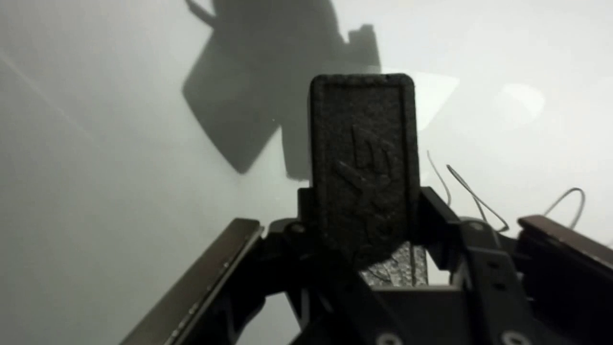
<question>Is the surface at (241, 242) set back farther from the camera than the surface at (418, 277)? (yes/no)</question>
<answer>No.</answer>
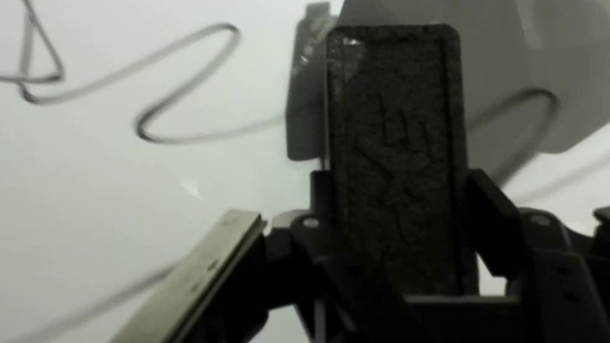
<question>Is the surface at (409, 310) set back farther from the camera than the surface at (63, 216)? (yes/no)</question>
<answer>No.</answer>
